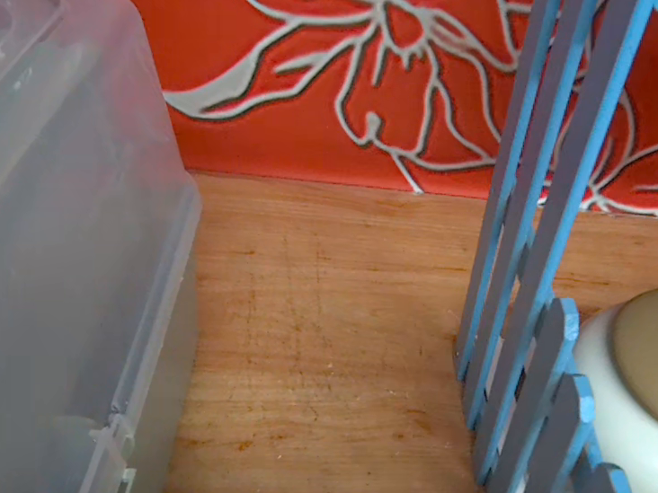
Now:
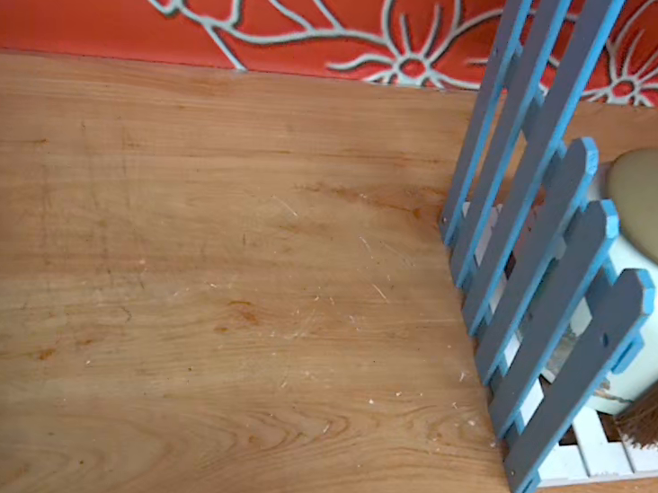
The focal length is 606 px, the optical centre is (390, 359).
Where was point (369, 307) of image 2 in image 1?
hidden
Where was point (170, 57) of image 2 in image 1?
[360, 182]
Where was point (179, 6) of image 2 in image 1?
[372, 139]
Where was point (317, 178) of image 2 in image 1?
hidden
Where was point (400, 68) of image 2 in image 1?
hidden
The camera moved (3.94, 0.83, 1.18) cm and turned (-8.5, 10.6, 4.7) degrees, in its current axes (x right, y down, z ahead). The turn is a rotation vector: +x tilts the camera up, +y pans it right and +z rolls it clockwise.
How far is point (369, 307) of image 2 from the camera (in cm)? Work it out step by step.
Same point in image 1: hidden, so can't triangulate
Depth by eye ≈ 40.5 cm
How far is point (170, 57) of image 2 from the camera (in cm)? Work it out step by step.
Same point in image 1: (360, 182)
Lens distortion: small, but non-square pixels can throw off triangulation
Depth by eye ≈ 51.7 cm
